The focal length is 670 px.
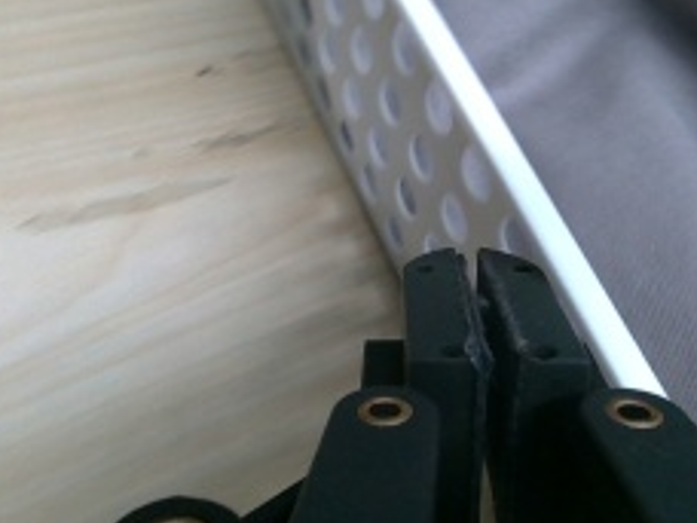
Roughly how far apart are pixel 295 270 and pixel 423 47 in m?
0.07

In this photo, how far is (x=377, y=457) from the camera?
64mm

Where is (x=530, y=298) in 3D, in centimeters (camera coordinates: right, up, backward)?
(2.5, -0.5, -8.9)

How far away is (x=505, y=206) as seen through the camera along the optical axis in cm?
10.5

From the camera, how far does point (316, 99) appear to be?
0.605ft

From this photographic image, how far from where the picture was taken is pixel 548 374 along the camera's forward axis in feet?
0.25

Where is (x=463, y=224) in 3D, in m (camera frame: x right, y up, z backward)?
(0.022, 0.007, -0.127)

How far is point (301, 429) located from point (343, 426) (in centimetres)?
8.2

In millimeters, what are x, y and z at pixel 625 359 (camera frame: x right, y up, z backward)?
(39, -14, -91)

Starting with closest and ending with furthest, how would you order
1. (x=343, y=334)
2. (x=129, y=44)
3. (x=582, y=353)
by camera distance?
(x=582, y=353) → (x=343, y=334) → (x=129, y=44)

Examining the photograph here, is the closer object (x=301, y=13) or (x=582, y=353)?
(x=582, y=353)

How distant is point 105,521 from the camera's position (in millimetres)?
134

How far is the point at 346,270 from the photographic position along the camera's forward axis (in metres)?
0.17

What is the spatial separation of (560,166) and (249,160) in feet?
0.29

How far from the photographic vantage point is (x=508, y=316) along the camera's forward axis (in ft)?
0.28

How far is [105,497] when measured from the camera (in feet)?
0.45

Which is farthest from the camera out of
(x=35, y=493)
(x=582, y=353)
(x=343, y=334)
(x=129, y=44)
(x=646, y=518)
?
(x=129, y=44)

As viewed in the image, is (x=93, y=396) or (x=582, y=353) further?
(x=93, y=396)

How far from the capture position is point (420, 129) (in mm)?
131

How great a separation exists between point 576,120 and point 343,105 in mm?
76

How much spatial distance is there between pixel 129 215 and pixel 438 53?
89mm

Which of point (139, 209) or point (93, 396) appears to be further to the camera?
point (139, 209)

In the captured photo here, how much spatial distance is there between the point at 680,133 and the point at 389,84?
11.0 centimetres
